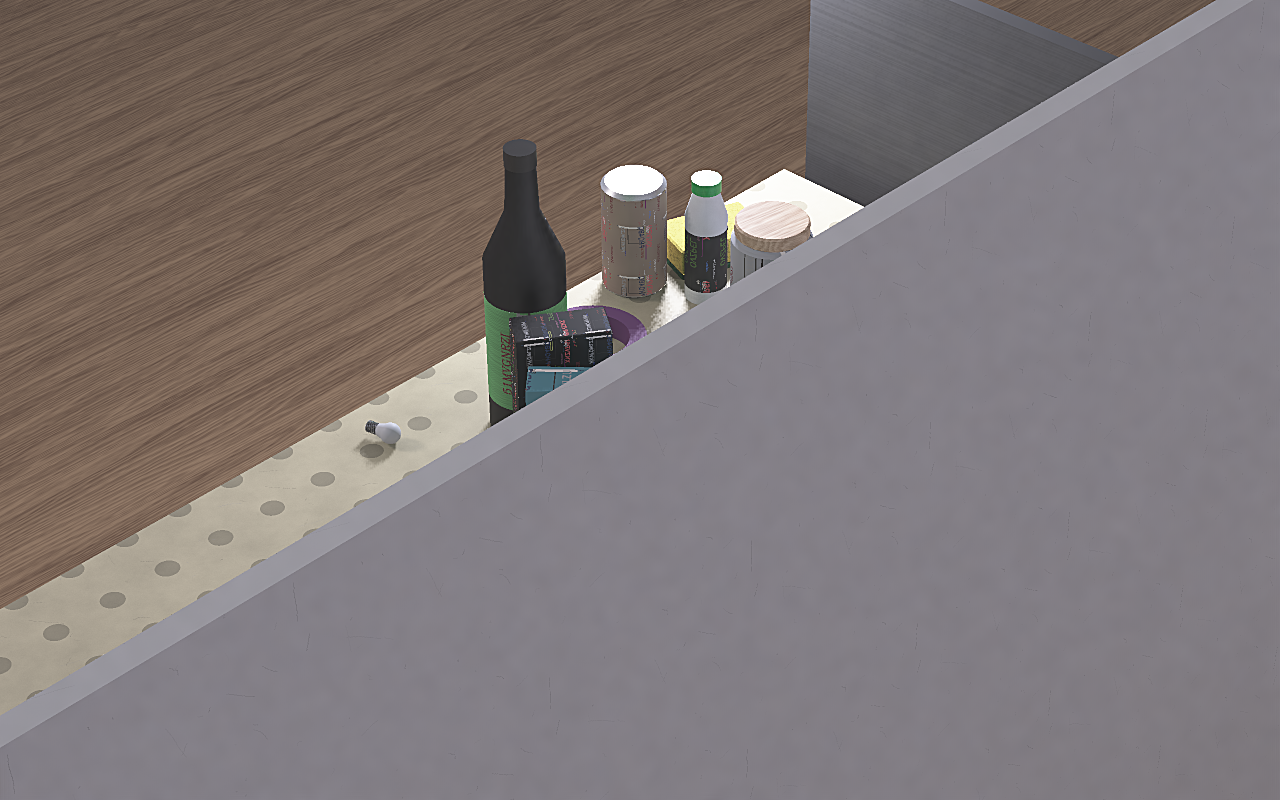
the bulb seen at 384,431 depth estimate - 2.55 metres
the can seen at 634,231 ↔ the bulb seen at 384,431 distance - 0.34 metres
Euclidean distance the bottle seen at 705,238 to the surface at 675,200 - 1.50 metres
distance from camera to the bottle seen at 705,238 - 2.71 metres
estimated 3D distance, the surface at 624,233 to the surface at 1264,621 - 0.72 metres
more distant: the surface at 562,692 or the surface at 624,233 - the surface at 624,233
